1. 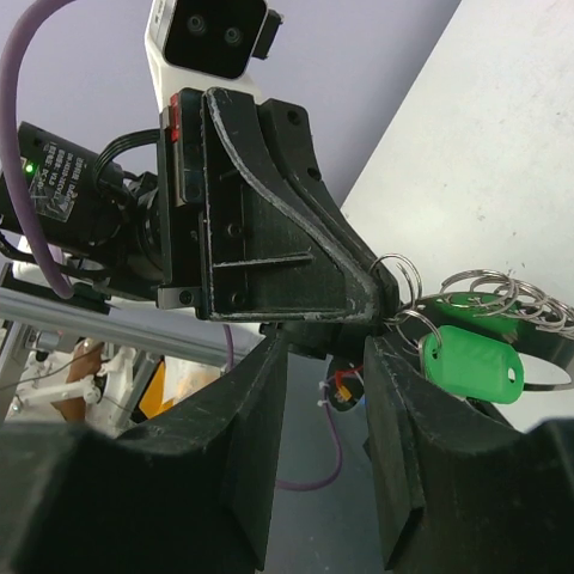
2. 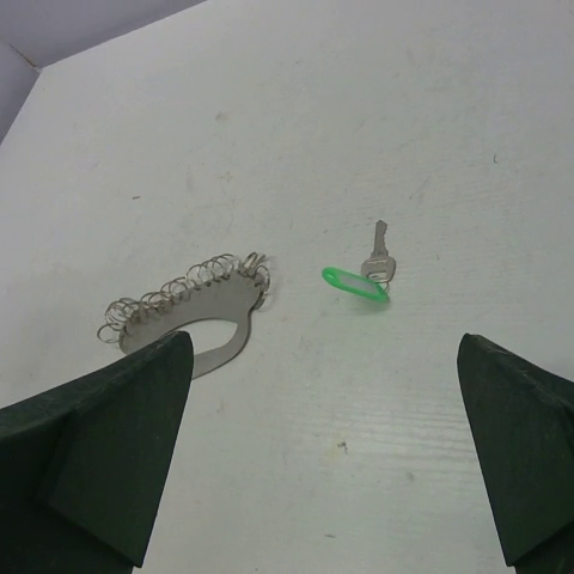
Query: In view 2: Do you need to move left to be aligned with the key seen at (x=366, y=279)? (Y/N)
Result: N
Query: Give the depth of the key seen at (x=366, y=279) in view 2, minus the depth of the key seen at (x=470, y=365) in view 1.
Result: 164 mm
